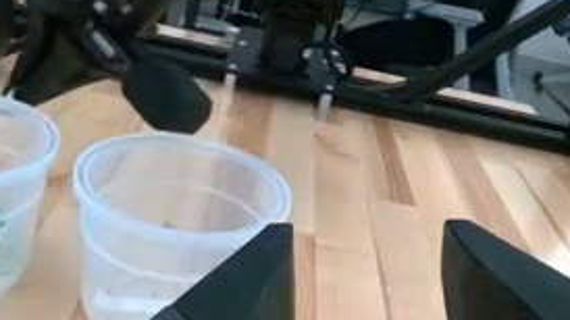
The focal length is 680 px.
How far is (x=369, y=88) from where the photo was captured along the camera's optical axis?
74.4 centimetres

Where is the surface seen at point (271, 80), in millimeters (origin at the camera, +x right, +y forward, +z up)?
(-14, 717, 86)

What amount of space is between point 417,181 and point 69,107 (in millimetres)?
311

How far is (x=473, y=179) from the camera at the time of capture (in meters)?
0.631

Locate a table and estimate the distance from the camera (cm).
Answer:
(360,264), 45.2 cm

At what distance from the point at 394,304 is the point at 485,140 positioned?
0.379 metres

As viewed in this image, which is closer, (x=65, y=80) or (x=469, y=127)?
(x=65, y=80)

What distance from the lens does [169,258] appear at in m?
0.290

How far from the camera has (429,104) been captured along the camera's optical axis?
2.488ft

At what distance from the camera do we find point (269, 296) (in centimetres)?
8.0

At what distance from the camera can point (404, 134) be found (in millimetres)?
707

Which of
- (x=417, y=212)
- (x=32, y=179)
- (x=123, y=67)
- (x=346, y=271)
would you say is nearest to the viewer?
(x=32, y=179)

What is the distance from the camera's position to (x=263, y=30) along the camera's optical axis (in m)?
0.753

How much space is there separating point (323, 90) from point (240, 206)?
371 millimetres

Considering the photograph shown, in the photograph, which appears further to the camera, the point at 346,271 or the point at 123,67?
the point at 346,271

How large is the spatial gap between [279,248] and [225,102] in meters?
0.591

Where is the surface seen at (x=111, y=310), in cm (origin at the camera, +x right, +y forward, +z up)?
(-8.1, 32.1, -7.0)

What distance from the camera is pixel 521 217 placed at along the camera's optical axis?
573mm
